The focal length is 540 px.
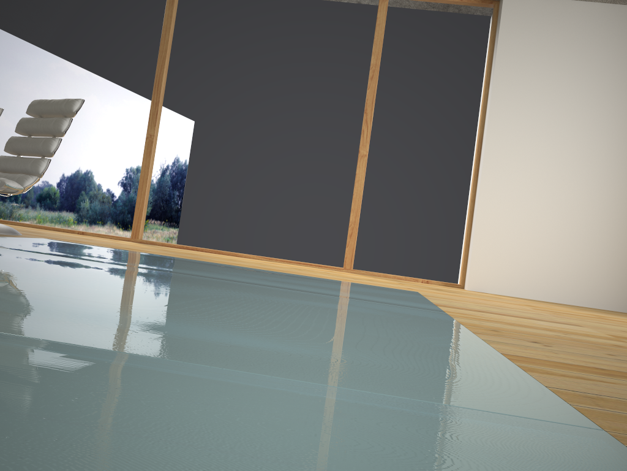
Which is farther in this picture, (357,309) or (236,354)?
(357,309)

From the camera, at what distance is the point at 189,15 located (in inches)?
191

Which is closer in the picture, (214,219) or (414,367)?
(414,367)

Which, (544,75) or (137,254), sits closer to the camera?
(137,254)

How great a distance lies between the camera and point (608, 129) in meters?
4.34

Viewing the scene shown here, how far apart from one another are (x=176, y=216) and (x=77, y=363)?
4.11m

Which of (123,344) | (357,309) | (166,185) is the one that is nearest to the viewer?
(123,344)

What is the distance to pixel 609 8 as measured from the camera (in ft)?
14.4

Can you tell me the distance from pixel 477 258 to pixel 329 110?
5.77 ft

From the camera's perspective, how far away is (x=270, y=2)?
4.79 m

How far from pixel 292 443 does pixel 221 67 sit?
4.59m

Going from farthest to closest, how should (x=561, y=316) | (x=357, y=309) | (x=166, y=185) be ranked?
1. (x=166, y=185)
2. (x=561, y=316)
3. (x=357, y=309)

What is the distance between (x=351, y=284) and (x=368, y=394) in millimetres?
2385

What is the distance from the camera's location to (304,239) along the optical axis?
15.3 feet

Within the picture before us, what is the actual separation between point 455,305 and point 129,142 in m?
3.38

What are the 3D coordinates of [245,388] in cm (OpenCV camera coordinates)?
(-9, 23, 74)

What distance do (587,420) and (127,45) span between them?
16.2 ft

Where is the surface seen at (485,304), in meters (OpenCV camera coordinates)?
(0.96, 0.48, 3.03)

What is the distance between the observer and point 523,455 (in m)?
0.62

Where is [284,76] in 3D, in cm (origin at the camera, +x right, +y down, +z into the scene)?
(-25, -125, 475)

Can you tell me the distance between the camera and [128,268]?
2.26 metres

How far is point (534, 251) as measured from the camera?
14.2ft

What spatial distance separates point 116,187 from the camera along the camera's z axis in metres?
4.82
